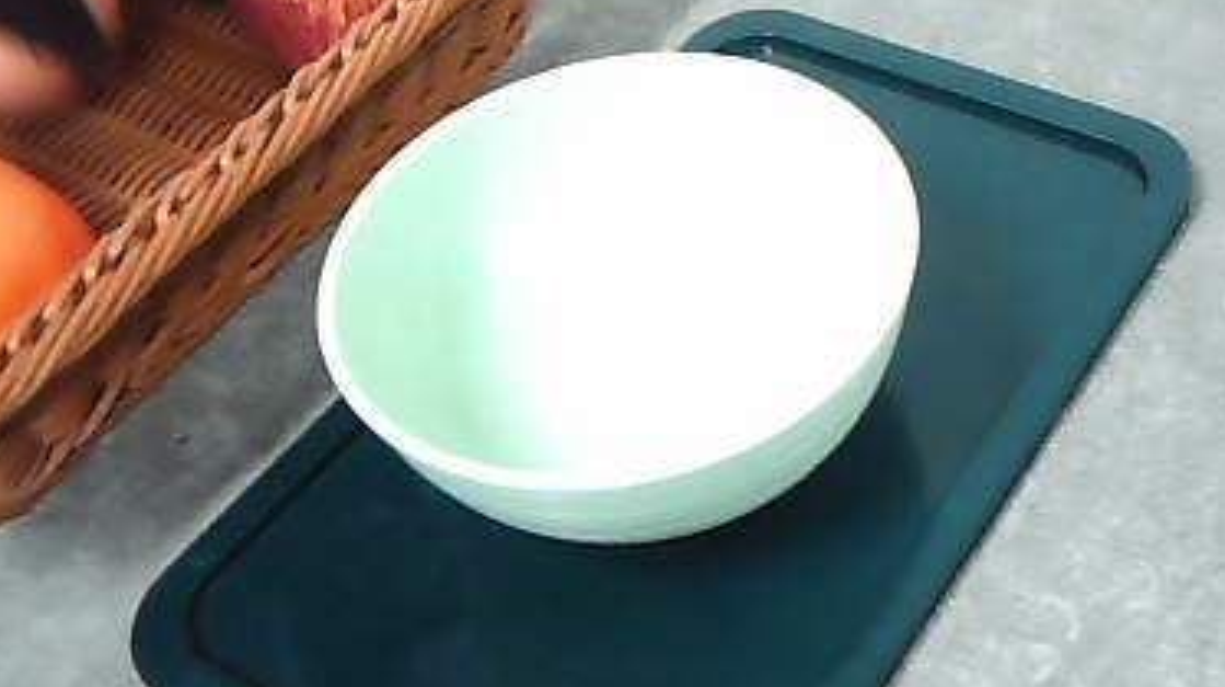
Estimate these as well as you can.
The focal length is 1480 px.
the pale mint-green bowl at column 615, row 300_width = 126 mm
line length the pale mint-green bowl at column 615, row 300 to the brown wicker basket at column 215, row 156 = 103 mm
the pale mint-green bowl at column 615, row 300 distance to camera = 371 mm
measured depth of the brown wicker basket at column 215, row 156 = 366 mm
